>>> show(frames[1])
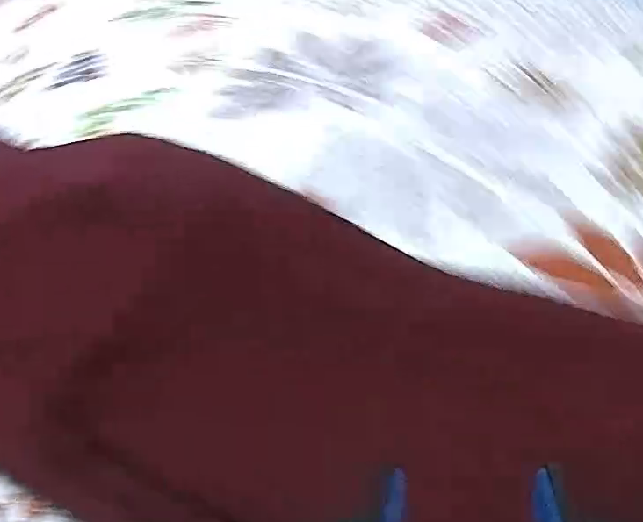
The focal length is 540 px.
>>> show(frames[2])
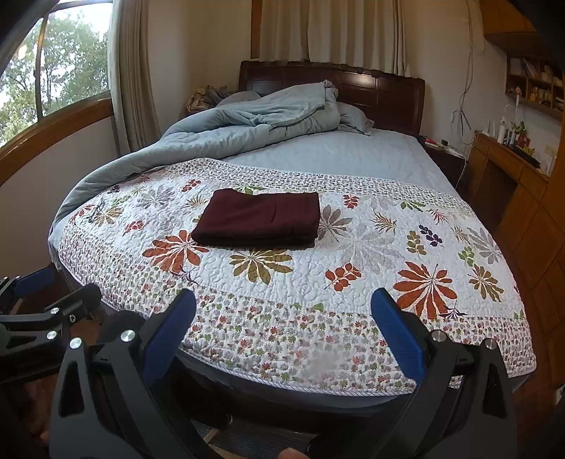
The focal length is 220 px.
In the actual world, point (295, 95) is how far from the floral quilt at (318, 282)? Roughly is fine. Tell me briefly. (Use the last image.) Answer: Approximately 58 in.
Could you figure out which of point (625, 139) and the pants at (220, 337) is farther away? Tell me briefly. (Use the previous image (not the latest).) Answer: Point (625, 139) is farther.
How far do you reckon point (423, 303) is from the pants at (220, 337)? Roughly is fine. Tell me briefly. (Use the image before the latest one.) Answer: About 4 in apart.
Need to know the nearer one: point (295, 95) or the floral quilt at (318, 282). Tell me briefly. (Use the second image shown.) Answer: Going with the floral quilt at (318, 282).
